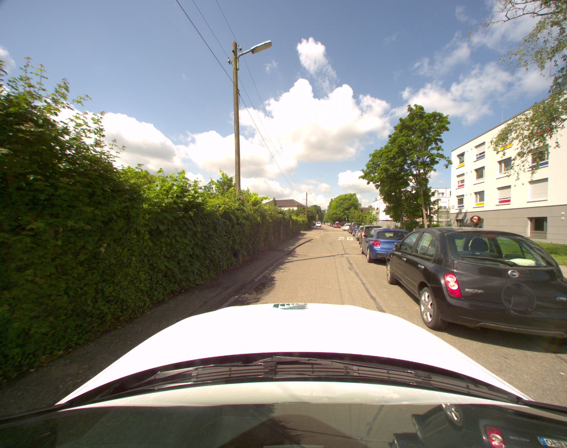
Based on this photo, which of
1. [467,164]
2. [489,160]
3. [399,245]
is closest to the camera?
[399,245]

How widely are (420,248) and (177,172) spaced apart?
5.14 m

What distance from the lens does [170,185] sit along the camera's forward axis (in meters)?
4.26

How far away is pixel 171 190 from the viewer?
4255mm

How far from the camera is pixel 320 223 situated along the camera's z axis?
2855 inches

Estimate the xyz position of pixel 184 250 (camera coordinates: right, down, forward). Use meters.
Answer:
(-2.15, 0.57, 4.42)

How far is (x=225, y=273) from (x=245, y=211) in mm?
2204

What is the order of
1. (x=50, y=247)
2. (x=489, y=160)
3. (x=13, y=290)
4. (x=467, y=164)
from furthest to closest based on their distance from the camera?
1. (x=467, y=164)
2. (x=489, y=160)
3. (x=50, y=247)
4. (x=13, y=290)

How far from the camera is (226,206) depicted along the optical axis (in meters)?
6.09

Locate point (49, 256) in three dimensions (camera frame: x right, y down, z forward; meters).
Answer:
(-2.59, 0.36, 2.31)

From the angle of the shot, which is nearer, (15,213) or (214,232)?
(15,213)

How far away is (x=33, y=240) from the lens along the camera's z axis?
2.16 metres

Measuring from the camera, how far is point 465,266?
2.88 metres

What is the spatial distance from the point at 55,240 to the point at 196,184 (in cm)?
265

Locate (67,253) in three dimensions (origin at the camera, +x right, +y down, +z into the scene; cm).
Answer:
(-257, 35, 249)

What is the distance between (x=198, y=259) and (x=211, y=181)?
4.20 m

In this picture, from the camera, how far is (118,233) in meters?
2.98

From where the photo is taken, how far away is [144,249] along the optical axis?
11.6 ft

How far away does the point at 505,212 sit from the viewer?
2167cm

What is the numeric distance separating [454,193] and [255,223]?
33.4 metres

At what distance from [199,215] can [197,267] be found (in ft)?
4.01

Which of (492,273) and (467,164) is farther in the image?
(467,164)
